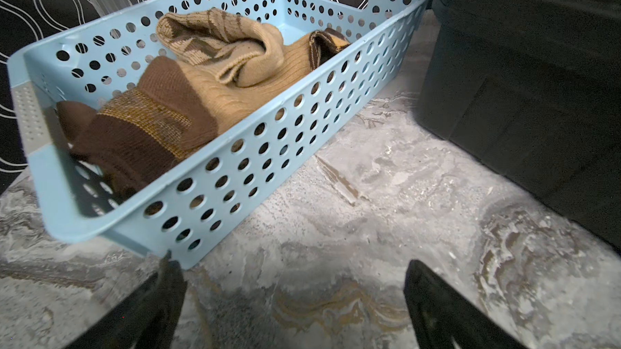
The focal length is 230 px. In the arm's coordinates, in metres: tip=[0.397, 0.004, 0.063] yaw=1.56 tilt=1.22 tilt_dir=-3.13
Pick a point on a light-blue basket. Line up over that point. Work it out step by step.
Light-blue basket: at (256, 162)
Where the gripper would land: (300, 302)
Offset right in the image ≈ -0.023 m
Offset up in the image ≈ 0.058 m
Image right, in the arm's axes = (cos(yaw), sin(yaw)) = (cos(1.56), sin(1.56)) = (0.011, 1.000)
Image up, in the arm's axes = (-sin(yaw), cos(yaw)) = (-1.000, 0.011)
Move = offset right × image right + offset up × image up = -0.023 × (0.011, 1.000) + 0.058 × (-1.000, 0.011) = (-0.058, -0.022) m
Target = tip + move = (0.397, 0.004) + (-0.058, -0.022) = (0.339, -0.018) m
Length of the move = √((-0.058)² + (-0.022)²) = 0.062 m
Lined up to begin with (within 0.02 m)? 0.062 ≥ 0.02, so no
